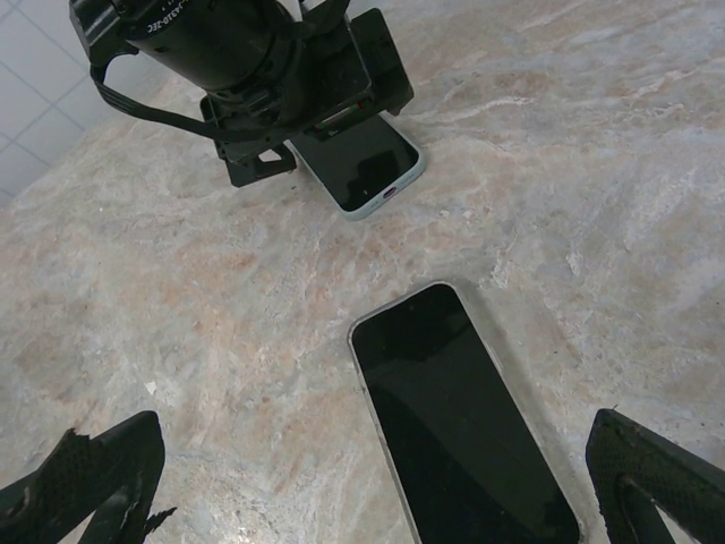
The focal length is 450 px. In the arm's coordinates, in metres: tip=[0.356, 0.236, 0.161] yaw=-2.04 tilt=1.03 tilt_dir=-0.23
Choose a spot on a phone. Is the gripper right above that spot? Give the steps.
Phone: at (471, 473)
Spot straight below the gripper: (485, 488)
Gap right in the picture ≈ -0.005 m
Gap up in the picture ≈ 0.006 m
Picture right, in the arm's axes = (cos(yaw), sin(yaw)) = (cos(-2.04), sin(-2.04)) = (-0.452, -0.892)
Picture up, in the arm's axes = (-sin(yaw), cos(yaw)) = (0.892, -0.452)
Move = gap right × picture right + gap up × picture up = -0.005 × (-0.452, -0.892) + 0.006 × (0.892, -0.452) = (0.008, 0.002) m
New position = tip + move = (0.356, 0.236) + (0.008, 0.002) = (0.364, 0.238) m
Length of the move = √(0.008² + 0.002²) = 0.008 m
Lined up (within 0.02 m)? 0.008 < 0.02, so yes
